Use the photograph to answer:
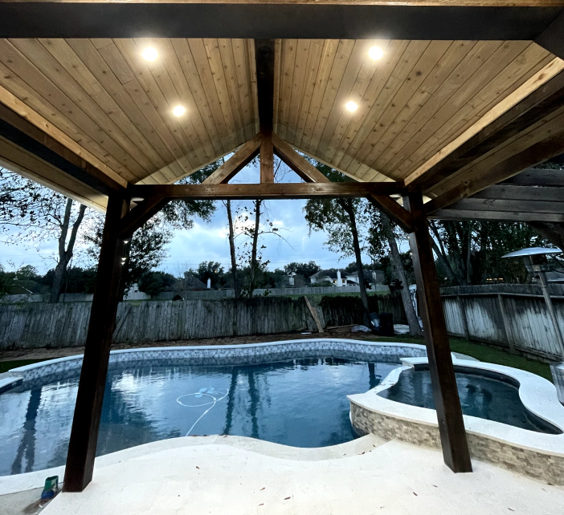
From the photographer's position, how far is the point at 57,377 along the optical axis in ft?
21.8

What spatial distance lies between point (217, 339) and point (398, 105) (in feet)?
30.9

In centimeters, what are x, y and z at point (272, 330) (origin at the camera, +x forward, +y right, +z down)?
(1046, -36, 284)

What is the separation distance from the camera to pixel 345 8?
94 cm

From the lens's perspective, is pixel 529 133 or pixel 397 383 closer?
pixel 529 133

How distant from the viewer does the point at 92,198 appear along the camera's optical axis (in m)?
2.64

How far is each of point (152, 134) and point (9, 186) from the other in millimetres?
9051

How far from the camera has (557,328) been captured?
3277 mm

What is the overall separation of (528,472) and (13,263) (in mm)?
14823

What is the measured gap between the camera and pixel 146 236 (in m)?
12.3

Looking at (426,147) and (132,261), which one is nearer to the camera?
(426,147)

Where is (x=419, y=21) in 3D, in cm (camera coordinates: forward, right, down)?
(96, 50, -85)

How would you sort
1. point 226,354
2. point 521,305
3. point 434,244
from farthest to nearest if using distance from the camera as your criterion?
point 434,244
point 226,354
point 521,305

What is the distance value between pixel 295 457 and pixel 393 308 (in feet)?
32.2

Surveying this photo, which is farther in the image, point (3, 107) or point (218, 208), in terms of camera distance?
point (218, 208)

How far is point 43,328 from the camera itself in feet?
28.5

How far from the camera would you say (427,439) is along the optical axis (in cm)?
271

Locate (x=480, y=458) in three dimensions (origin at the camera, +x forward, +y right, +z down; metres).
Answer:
(2.40, 1.78, 1.80)

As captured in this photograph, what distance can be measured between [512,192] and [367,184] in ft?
4.85

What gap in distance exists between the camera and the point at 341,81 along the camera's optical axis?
2.08m

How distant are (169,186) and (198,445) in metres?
2.71

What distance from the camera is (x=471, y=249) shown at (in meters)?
10.3

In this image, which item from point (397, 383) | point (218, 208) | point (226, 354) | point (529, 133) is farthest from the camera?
point (218, 208)
